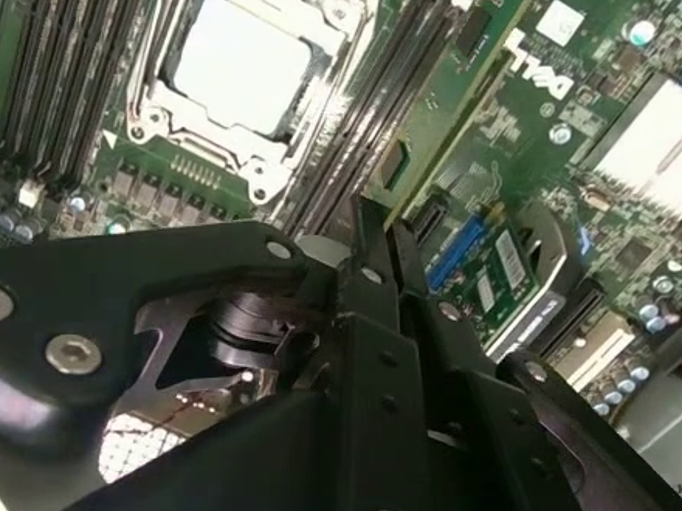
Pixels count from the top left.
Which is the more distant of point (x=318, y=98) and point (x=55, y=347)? point (x=318, y=98)
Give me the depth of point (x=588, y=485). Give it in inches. 4.1
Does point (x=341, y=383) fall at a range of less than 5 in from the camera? yes
